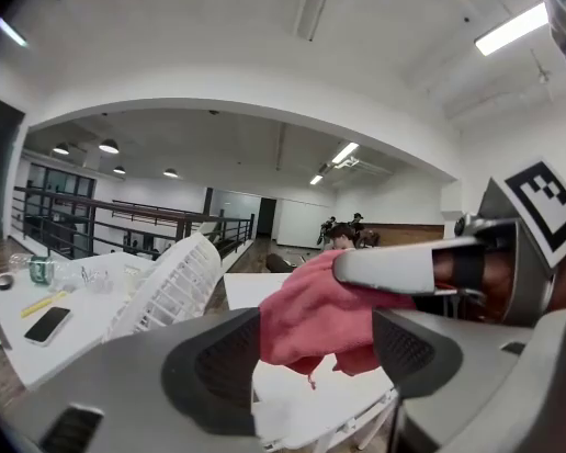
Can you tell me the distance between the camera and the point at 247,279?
800 millimetres

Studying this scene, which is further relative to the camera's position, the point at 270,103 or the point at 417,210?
the point at 417,210

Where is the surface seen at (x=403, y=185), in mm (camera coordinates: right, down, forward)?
(2720, -956, 3096)

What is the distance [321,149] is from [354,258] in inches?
190.03

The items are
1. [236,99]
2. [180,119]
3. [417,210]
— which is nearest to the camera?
[236,99]

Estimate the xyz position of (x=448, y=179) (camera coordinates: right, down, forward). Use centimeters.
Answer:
(245.1, -73.7, 167.6)

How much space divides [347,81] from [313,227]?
4459mm

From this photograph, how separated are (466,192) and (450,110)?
1.378 m

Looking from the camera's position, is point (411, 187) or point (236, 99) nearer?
point (236, 99)

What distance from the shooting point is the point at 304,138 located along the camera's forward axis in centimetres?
391.6

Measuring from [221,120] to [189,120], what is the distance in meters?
0.860

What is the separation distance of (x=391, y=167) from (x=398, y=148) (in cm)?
258.6

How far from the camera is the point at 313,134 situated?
143.74 inches

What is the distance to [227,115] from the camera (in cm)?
334.1

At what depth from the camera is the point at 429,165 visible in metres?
1.549

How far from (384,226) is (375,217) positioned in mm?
411

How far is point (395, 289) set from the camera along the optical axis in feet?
0.252

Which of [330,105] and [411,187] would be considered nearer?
[330,105]

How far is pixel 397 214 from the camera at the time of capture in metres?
3.238

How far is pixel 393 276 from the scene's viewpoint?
7.9 centimetres

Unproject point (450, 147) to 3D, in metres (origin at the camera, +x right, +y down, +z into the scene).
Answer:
(2.429, -1.221, 1.531)

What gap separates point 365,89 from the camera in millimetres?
1428

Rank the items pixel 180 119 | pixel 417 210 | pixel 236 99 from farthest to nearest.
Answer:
pixel 180 119 > pixel 417 210 > pixel 236 99
